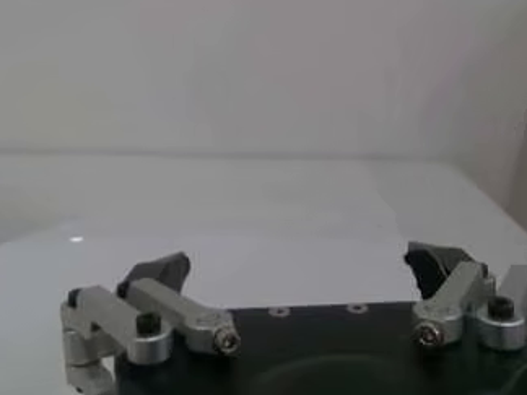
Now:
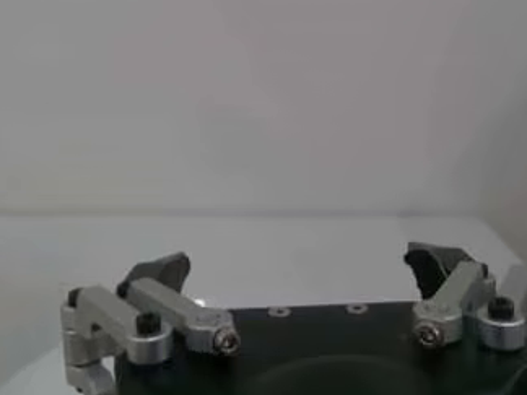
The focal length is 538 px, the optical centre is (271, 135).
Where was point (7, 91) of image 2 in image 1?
out of view
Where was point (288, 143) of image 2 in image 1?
[256, 82]
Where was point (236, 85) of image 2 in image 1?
[203, 20]
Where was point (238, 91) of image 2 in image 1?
[205, 27]
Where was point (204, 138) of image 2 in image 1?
[169, 76]
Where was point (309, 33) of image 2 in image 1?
out of view
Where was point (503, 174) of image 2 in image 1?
[471, 118]
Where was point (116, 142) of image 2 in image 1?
[78, 78]
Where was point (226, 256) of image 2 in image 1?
[189, 189]
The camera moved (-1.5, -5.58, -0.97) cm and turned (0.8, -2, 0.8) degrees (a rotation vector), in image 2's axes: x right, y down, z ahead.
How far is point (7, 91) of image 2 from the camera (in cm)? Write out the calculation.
Same point in image 1: out of view, so can't triangulate
Depth by eye ≈ 56.6 cm
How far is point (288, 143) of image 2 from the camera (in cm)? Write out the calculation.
Same point in image 1: (256, 82)
Lens distortion: small
Corrected for the turn = (256, 82) rotated by (-0.8, 2, -0.8) degrees = (274, 90)
Parallax in y = 90 - 143 = -53 px
Pixels from centre = 90 - 135 = -45 px
Depth = (focal length * move down - pixels from centre * move ahead) / parallax = (538 * (-5.58) - (-45) * (-0.97)) / (-53) = (-3002.04 - 43.65) / (-53) = -3045.69 / (-53) = 57.5 cm
